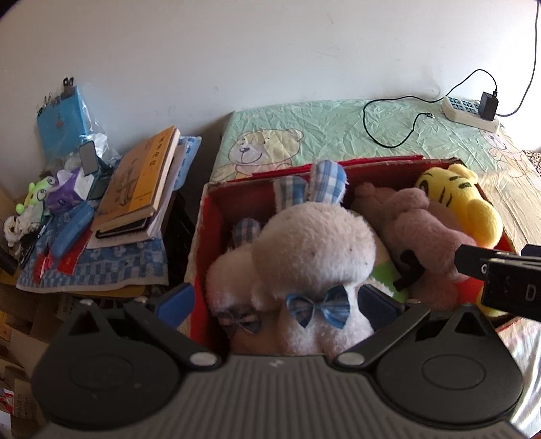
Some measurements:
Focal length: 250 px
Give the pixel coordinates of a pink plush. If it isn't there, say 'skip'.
(425, 230)
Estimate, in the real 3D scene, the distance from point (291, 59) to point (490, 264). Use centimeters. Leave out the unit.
58.2
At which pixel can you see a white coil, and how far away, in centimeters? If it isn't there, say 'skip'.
skip
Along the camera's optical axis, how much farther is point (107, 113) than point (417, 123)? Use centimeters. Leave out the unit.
7.3
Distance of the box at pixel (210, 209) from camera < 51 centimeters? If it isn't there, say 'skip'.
yes
